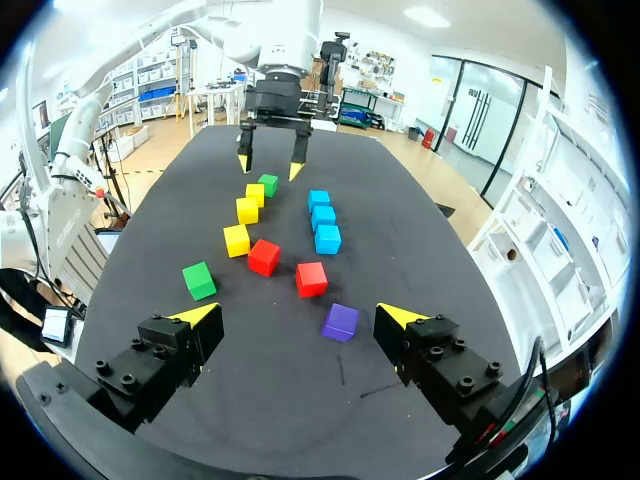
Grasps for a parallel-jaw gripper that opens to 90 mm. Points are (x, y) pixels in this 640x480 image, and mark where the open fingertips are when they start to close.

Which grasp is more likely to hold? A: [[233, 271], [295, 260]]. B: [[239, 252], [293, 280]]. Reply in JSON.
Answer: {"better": "A", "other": "blocked"}

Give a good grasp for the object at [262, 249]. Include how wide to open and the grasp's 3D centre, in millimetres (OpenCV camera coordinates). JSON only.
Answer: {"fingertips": [[237, 265], [289, 258]], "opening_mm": 70, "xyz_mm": [-56, 37, 269]}

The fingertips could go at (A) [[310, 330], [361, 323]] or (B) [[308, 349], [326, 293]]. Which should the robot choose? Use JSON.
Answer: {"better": "A", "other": "blocked"}

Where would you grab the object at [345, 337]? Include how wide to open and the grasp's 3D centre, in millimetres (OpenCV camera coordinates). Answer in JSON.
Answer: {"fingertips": [[315, 319], [359, 332]], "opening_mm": 52, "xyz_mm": [35, 104, 219]}

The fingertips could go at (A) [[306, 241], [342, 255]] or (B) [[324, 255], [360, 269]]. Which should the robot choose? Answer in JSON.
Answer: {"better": "A", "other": "finger_hits_object"}

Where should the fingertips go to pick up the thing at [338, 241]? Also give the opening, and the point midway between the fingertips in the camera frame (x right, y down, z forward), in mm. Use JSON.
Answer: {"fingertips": [[307, 242], [342, 244]], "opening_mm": 52, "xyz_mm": [28, 15, 309]}

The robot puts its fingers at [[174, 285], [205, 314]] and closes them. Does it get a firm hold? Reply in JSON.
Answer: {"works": false, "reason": "slips"}

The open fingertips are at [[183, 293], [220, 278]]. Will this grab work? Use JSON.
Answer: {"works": true}

